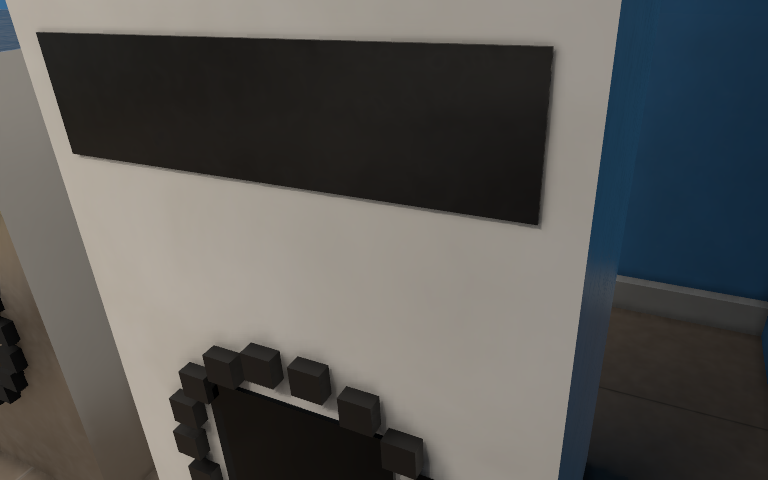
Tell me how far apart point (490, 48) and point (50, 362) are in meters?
1.30

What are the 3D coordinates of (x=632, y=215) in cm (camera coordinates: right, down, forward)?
(93.1, -9.2, 216.4)

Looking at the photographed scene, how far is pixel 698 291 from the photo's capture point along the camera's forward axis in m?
2.16

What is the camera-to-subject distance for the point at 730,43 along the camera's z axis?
1798 mm

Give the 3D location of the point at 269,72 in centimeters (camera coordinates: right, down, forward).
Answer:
(-12.6, -18.4, 63.5)

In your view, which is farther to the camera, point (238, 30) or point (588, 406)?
point (588, 406)

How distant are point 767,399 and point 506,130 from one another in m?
1.79

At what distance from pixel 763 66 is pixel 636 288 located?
0.87 metres

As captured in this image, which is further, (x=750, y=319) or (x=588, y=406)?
(x=750, y=319)

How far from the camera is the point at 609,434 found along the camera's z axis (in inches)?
67.87

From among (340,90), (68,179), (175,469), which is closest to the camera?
(340,90)

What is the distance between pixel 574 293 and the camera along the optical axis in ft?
1.95

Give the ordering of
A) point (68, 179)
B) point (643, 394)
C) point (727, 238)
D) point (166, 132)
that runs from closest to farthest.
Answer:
point (166, 132)
point (68, 179)
point (643, 394)
point (727, 238)

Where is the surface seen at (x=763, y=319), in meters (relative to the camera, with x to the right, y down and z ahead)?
(1.359, 0.285, 2.068)

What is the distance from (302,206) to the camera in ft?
2.31

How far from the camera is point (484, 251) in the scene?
2.029 ft

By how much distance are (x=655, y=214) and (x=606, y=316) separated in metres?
1.08

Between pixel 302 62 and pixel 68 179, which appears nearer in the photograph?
pixel 302 62

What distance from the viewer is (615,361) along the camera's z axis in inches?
79.28

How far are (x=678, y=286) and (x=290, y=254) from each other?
191.5 cm

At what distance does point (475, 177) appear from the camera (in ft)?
1.90

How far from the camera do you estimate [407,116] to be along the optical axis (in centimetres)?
58.4

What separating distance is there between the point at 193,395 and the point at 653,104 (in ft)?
5.75
